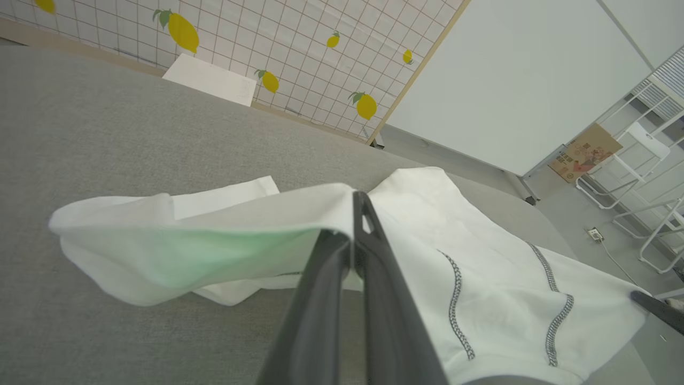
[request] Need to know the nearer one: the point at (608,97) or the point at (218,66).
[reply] The point at (218,66).
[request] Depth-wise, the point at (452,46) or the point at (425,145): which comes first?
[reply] The point at (452,46).
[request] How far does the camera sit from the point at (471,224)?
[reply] About 368 mm.
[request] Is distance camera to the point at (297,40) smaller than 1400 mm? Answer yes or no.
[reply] Yes.
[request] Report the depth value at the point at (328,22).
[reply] About 730 mm.
